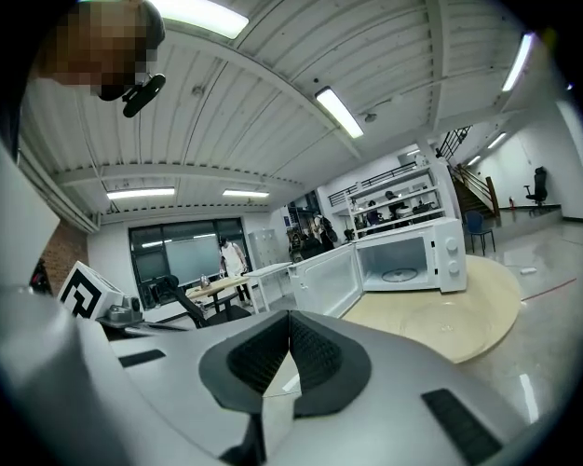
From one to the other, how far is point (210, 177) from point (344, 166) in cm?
320.2

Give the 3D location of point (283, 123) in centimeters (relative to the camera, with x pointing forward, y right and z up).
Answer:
(186.8, -11.9, 168.9)

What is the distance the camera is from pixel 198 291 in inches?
66.49

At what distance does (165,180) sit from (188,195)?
86.2 centimetres

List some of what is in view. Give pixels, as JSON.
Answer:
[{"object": "turntable plate", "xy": [454, 322]}, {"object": "round ring", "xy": [402, 274]}]

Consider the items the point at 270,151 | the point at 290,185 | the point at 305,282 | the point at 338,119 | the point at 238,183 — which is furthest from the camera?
the point at 290,185

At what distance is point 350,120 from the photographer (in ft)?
5.35

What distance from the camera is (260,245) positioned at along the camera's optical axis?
4.41 metres

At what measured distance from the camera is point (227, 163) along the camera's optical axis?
244.4cm

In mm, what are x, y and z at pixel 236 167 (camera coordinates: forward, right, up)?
(2646, -1133, 1358)

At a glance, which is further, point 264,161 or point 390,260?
point 264,161

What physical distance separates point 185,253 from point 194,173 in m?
2.55

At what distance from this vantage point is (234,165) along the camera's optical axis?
2559 millimetres

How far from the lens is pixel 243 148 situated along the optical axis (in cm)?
218.5

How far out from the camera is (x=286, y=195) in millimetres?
4675

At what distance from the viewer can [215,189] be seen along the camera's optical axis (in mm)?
3190

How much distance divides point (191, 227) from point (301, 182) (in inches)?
143.96

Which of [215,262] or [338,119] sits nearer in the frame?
[338,119]
